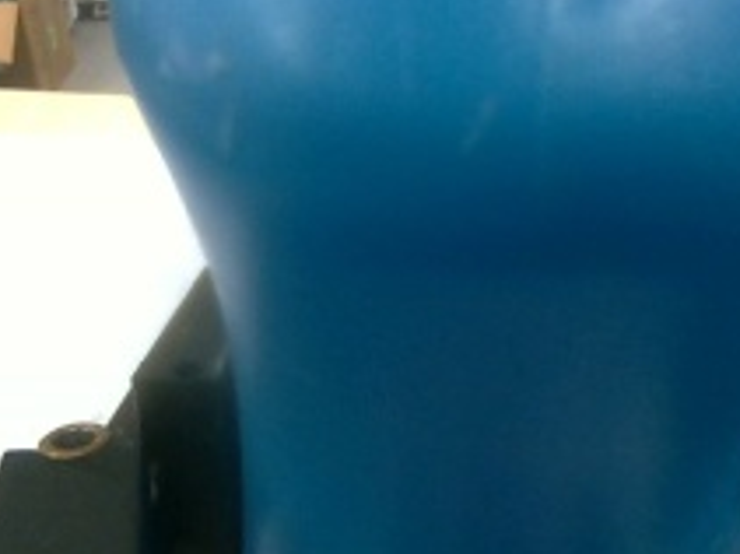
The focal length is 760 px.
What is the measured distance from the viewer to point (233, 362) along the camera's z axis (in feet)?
0.226

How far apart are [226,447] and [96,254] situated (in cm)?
27.9

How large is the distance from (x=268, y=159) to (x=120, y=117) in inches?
18.00

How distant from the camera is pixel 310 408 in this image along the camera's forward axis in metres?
0.061

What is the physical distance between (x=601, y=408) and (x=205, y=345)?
1.53 inches

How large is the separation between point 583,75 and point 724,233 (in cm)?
1.5

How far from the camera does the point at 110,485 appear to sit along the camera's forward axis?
0.213 feet

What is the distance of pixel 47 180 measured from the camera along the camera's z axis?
387 mm

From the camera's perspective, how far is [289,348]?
6.0cm

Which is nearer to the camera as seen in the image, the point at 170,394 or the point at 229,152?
the point at 229,152

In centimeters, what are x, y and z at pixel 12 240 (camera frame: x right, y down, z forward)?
(-15.7, -1.6, 33.8)

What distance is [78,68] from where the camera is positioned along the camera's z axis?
267.5 centimetres

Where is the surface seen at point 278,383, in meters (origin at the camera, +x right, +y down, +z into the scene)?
(-0.007, 0.009, 0.063)

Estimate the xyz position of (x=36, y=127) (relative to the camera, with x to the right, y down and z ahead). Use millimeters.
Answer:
(-200, -90, 461)

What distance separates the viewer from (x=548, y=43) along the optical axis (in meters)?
0.043

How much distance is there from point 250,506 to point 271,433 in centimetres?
1.2

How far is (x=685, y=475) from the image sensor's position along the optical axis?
6.2 cm

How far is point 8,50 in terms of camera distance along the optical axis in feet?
7.202

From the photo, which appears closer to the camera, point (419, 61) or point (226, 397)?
point (419, 61)

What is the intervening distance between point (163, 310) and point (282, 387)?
0.811 ft
